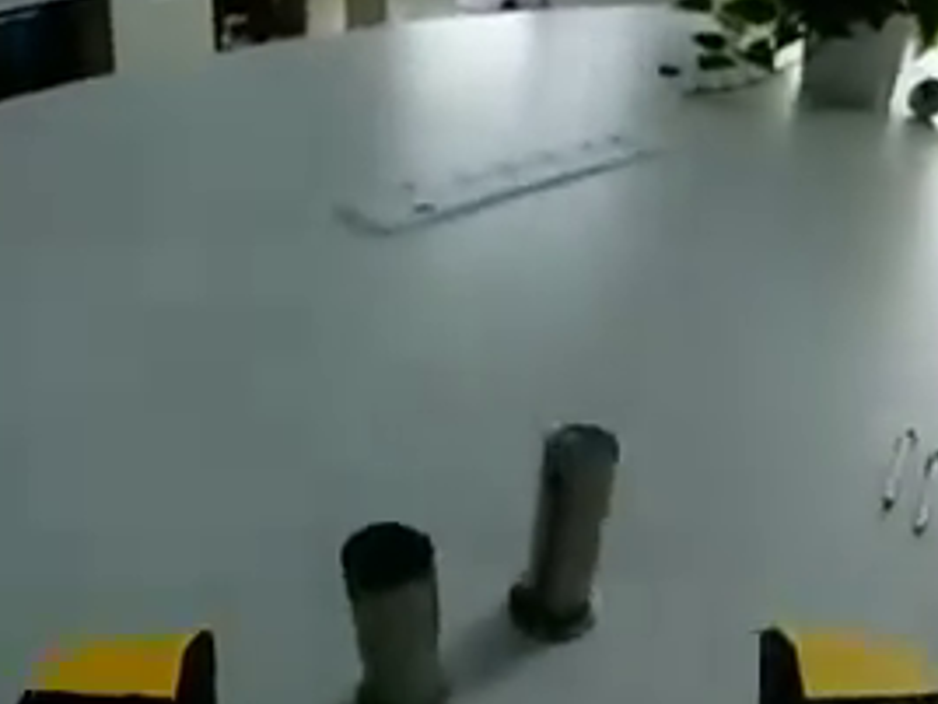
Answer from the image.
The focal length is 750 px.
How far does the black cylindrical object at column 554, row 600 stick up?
2.5 in
